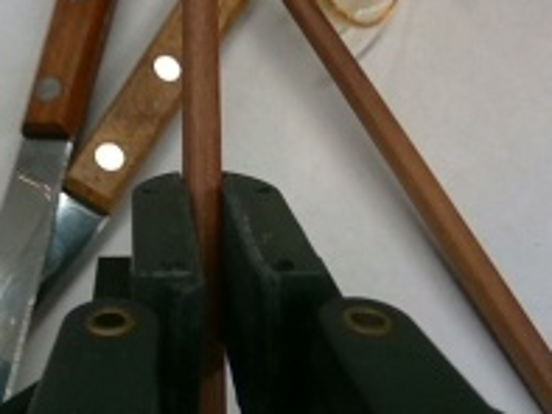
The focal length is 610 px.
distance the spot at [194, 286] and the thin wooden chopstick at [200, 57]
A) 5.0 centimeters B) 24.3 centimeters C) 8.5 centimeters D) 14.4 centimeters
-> A
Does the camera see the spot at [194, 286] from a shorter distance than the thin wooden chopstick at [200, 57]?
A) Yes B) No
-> A
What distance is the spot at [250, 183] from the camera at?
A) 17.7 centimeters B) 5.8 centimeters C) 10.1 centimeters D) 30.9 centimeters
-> C
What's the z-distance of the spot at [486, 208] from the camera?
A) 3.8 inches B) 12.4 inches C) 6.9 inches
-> C
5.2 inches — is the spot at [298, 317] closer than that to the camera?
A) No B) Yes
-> B
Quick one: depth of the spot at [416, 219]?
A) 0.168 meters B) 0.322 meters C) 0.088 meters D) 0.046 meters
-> A
